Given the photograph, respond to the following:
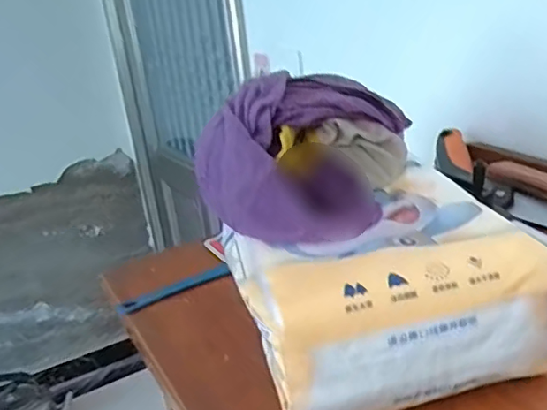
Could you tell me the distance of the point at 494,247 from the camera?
0.31m

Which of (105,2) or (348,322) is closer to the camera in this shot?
(348,322)

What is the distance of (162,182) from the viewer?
205.3 cm

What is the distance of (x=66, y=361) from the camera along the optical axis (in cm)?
219.5

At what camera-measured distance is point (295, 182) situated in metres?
0.38

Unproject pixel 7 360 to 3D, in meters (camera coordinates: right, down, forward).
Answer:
(-0.915, 0.540, 2.096)

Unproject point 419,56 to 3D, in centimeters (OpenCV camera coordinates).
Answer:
(33.8, -34.6, 129.0)

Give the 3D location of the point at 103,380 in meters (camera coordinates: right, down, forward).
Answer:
(-0.637, 0.667, 2.242)

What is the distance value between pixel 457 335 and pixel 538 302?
0.05 m

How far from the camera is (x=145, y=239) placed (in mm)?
2207

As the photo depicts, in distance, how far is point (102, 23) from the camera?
5.876ft

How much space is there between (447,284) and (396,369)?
5.2cm

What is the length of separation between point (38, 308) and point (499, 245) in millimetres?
2056

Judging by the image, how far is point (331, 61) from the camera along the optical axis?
1.26m

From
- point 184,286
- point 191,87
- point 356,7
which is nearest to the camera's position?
point 184,286

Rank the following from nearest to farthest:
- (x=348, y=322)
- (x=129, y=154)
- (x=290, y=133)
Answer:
1. (x=348, y=322)
2. (x=290, y=133)
3. (x=129, y=154)

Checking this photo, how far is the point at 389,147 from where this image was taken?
418 mm

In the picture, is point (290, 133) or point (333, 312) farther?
point (290, 133)

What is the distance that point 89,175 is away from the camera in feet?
6.70

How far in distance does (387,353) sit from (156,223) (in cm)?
197.4

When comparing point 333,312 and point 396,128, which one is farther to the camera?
point 396,128

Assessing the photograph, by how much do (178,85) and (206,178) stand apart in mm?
1392

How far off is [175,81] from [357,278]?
1543 millimetres
